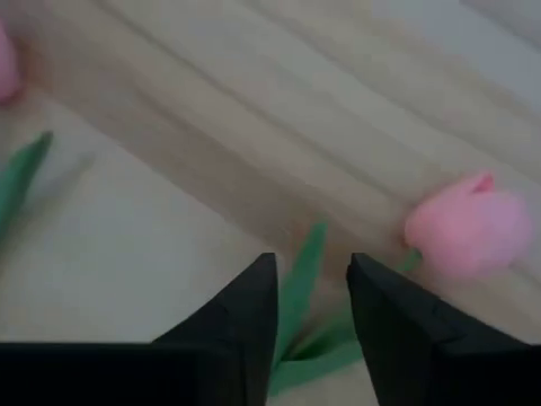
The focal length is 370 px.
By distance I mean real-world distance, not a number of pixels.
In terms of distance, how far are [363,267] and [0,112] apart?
0.188 meters

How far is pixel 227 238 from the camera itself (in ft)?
0.548

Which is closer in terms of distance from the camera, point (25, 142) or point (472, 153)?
point (472, 153)

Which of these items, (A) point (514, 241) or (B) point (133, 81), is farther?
(B) point (133, 81)

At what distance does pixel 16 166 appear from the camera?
0.166m

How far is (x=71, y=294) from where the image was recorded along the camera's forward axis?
0.173 meters

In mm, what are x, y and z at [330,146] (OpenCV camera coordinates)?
(27, -26, 164)

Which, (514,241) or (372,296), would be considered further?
(514,241)

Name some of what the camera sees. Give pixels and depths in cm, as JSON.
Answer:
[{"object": "green leaf", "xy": [301, 265], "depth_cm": 16.0}]

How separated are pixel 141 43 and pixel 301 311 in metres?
0.145

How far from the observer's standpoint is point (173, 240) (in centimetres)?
16.9

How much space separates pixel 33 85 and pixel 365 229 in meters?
0.172

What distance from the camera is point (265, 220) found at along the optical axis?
0.166m

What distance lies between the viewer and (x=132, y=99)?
174 mm

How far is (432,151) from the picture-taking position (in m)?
0.160

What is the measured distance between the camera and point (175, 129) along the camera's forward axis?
6.75 inches

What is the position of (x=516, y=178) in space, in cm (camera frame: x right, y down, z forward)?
(10.8, -1.1, 15.6)

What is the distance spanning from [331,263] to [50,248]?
132 mm
